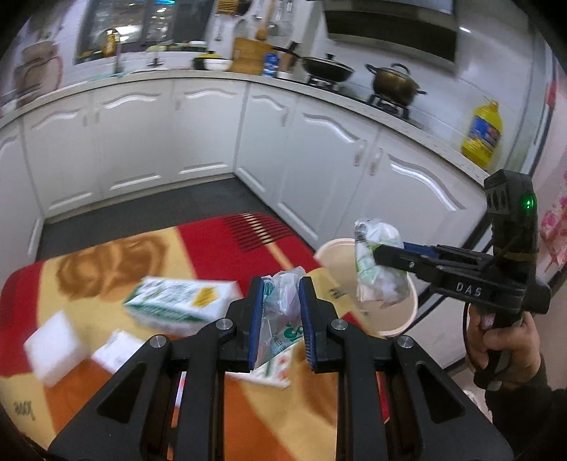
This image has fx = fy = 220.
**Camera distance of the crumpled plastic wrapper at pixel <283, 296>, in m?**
0.119 m

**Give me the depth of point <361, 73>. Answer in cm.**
109.5 cm

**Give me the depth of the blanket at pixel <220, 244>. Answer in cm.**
33.2 cm

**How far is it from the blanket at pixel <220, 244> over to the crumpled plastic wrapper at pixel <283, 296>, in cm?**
23.5 cm

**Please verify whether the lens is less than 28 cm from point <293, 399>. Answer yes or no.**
yes

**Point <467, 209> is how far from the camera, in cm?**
47.9 cm

